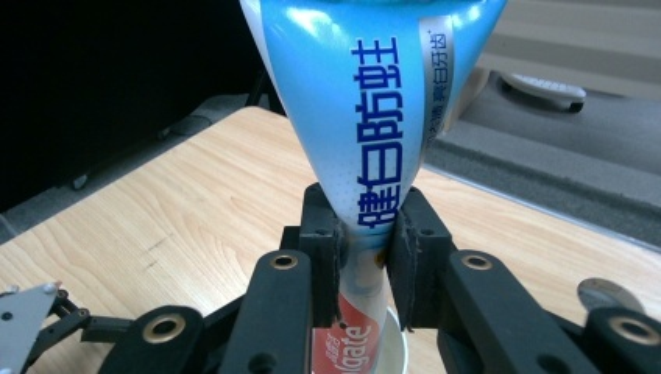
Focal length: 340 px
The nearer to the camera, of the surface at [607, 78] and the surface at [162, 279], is the surface at [162, 279].
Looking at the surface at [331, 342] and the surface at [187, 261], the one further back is the surface at [187, 261].
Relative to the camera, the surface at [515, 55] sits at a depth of 47.8 in.
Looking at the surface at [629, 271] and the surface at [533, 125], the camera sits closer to the surface at [629, 271].
